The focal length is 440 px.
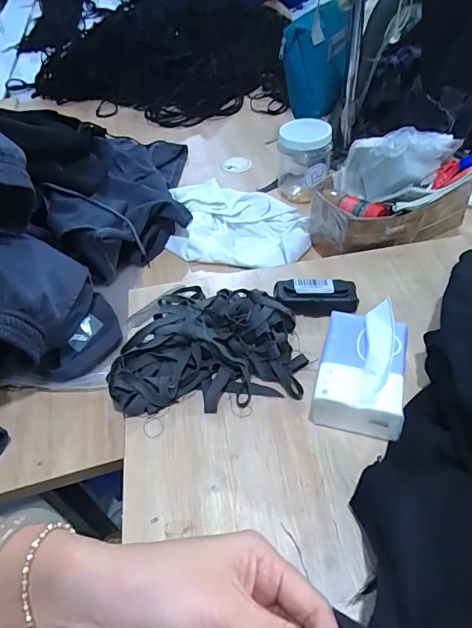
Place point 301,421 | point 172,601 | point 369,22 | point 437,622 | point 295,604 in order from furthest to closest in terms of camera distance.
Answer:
point 369,22, point 301,421, point 437,622, point 295,604, point 172,601

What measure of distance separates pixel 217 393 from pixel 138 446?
0.332 feet

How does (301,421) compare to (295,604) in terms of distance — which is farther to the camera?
(301,421)

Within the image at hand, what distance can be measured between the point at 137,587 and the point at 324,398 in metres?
0.268

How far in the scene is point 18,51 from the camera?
1692mm

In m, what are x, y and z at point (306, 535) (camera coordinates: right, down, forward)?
(0.064, 0.201, 0.395)

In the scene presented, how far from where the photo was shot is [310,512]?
408 mm

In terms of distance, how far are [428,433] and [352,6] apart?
69.3 cm

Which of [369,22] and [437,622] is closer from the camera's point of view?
[437,622]

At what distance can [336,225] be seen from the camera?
2.154 feet

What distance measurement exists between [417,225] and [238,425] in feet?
1.337

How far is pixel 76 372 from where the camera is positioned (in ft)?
1.908

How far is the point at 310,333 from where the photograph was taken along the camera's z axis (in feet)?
1.789

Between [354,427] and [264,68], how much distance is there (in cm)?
106.9

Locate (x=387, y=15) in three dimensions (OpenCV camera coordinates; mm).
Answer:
(256, -508, 734)

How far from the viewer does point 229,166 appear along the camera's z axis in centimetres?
91.5

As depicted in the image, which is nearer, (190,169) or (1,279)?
(1,279)

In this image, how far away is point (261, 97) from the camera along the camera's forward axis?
3.675ft

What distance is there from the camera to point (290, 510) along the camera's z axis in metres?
0.411

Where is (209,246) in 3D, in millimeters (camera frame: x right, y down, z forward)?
(-43, -113, 721)

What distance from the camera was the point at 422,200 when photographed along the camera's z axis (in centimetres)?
60.4

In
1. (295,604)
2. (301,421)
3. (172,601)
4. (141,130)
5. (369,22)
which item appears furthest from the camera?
(141,130)

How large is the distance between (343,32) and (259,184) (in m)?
0.302
